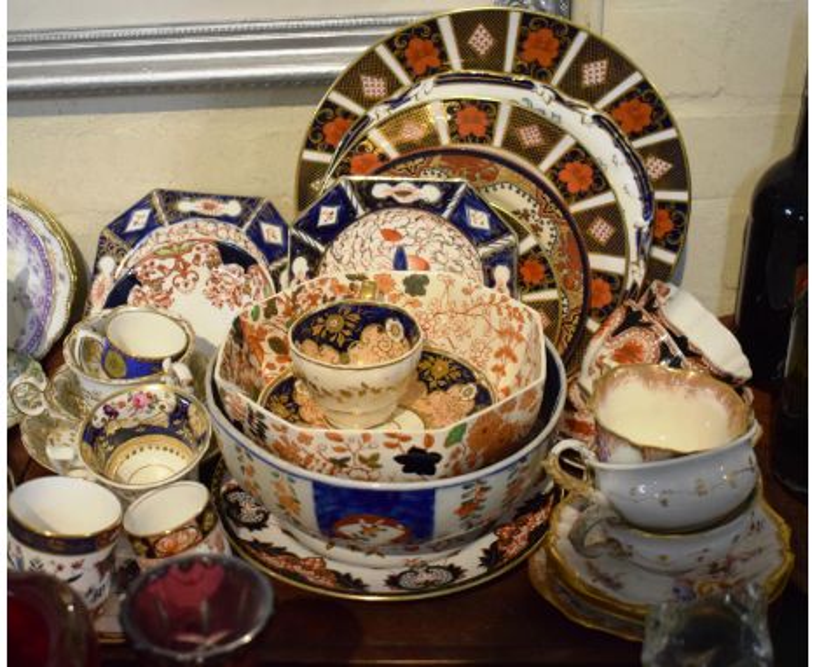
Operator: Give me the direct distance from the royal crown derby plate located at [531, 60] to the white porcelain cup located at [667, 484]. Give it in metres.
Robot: 0.373 metres or so.
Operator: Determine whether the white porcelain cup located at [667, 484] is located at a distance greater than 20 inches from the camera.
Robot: Yep.
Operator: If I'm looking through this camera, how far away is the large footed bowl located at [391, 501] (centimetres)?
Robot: 91.5 centimetres or so.
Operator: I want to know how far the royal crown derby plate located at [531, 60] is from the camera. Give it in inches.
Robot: About 43.9 inches.
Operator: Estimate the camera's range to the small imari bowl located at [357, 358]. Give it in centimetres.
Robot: Approximately 104.8 centimetres.
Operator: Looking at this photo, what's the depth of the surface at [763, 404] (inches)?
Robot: It's 44.3 inches away.
